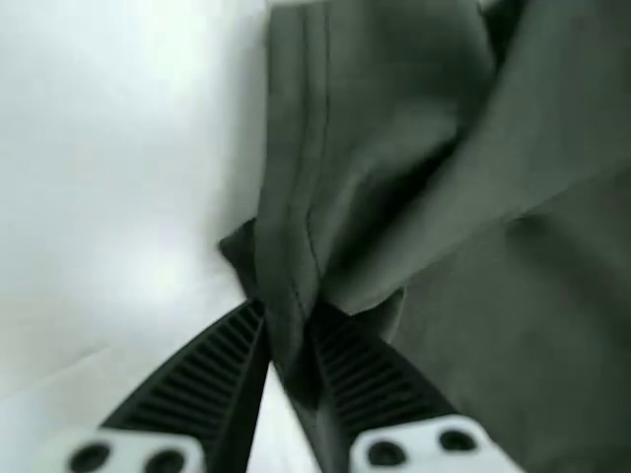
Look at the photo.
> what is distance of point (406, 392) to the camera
8.9 centimeters
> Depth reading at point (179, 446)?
7.2 centimeters
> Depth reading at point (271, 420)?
19.8 centimeters
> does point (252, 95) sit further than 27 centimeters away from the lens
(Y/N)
N
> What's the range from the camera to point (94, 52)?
14.8 centimeters
